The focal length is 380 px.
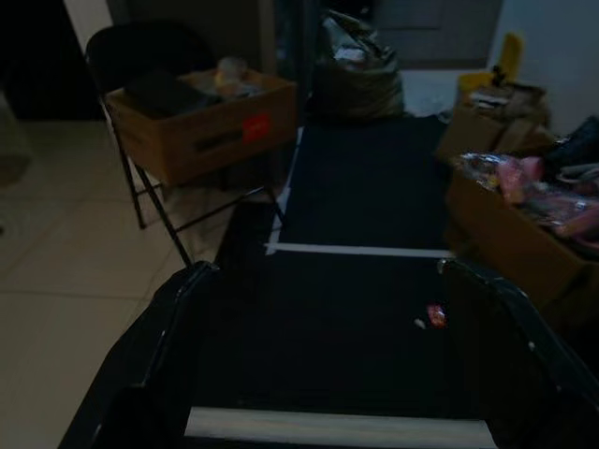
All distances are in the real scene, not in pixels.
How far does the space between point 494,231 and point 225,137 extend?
0.779 m

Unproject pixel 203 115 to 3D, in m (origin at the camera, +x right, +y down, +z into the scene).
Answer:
(-0.249, -0.266, 0.958)

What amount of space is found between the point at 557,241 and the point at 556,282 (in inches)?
3.72

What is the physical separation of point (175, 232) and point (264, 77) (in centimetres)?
56.8

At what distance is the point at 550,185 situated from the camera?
104.1 cm

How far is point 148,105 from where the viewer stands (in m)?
1.062

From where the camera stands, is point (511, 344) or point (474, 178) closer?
point (511, 344)

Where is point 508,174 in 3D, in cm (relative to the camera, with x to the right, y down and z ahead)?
(54.5, -12.6, 101.2)

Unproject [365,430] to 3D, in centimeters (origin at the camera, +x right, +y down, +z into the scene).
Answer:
(13.8, 46.3, 84.4)

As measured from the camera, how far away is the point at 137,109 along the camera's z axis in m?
1.111

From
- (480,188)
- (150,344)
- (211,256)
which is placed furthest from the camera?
(211,256)

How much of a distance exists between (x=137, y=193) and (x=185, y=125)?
56.5 cm

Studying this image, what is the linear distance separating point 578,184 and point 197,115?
3.266ft

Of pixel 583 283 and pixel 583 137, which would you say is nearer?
pixel 583 283

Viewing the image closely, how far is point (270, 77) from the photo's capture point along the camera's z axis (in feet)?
3.900

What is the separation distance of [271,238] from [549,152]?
0.952 meters

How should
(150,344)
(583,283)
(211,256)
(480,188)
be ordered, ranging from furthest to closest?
(211,256), (480,188), (583,283), (150,344)

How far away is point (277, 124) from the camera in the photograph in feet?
3.751

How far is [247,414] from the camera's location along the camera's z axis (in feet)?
2.894

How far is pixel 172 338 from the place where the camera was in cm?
7.4

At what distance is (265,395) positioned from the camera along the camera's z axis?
36.25 inches

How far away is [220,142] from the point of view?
40.64 inches

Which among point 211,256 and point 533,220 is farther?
point 211,256
